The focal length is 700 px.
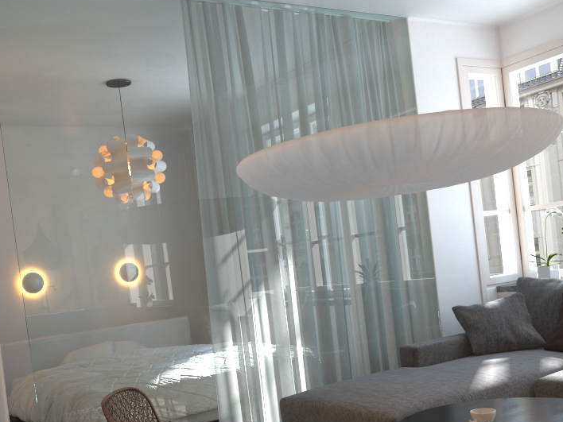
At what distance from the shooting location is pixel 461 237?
5.23 metres

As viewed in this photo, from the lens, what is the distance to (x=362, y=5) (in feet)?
15.8

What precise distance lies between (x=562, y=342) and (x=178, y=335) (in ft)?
7.55

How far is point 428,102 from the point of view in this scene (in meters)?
5.20

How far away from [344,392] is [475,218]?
212 centimetres

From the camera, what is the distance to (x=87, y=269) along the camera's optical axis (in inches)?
143

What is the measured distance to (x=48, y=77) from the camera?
3.68m

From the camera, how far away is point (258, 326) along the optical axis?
417 centimetres

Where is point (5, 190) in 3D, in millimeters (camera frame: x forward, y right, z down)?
(6647, -2621, -197)

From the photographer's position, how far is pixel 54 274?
3543 mm

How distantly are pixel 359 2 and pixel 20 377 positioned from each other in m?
4.12

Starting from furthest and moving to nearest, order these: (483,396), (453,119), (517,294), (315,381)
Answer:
1. (517,294)
2. (315,381)
3. (483,396)
4. (453,119)

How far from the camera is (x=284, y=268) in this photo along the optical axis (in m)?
4.33

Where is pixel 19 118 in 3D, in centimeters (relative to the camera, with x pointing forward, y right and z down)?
(356, -132, -46)

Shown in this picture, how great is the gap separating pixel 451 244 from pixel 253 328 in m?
1.79

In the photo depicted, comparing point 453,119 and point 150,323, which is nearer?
point 453,119

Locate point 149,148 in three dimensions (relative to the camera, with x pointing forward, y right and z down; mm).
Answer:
(3937, -734, -345)

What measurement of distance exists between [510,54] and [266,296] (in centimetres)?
286

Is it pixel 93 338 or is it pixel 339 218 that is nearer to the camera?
pixel 93 338

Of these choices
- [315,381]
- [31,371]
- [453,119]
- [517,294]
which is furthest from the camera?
[31,371]

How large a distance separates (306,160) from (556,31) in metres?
3.28

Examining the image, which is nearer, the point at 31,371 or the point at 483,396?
the point at 483,396

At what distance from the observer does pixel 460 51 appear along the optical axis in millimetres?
5449
